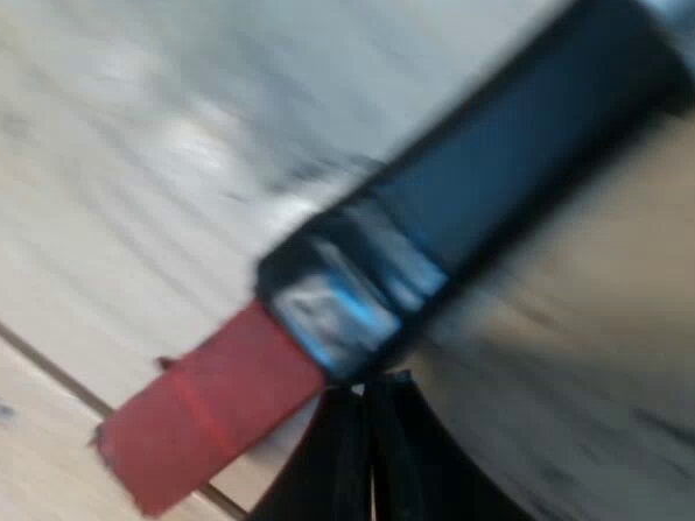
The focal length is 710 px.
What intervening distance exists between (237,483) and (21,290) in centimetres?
6.4

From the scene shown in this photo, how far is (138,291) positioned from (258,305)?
0.137 ft

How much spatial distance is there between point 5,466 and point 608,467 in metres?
0.136

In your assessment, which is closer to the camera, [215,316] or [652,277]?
[652,277]

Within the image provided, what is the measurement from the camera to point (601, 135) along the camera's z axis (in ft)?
0.339

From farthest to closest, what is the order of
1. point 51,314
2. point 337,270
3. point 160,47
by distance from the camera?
point 51,314 → point 160,47 → point 337,270

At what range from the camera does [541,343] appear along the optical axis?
12.4cm

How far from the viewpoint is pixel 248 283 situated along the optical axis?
5.58 inches

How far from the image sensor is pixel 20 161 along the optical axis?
0.507 feet

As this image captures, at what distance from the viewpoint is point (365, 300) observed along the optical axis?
11.5 cm

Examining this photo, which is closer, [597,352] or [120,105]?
[597,352]

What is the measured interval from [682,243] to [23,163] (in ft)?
0.427

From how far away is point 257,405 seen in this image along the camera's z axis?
0.408 feet

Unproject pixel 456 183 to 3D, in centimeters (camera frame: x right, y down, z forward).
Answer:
(1.7, -1.2, 10.8)

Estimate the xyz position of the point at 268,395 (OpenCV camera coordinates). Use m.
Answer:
(-0.014, 0.023, 0.123)

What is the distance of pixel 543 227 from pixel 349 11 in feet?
0.166

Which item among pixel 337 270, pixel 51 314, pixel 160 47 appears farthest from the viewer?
pixel 51 314

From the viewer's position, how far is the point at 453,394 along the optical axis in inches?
5.17

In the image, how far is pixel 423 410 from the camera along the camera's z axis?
0.102 m

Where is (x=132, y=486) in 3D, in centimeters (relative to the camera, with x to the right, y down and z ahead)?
(-4.0, 4.2, 13.2)

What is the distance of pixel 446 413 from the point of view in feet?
0.435

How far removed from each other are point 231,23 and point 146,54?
0.063ft

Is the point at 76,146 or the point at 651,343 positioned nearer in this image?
the point at 651,343
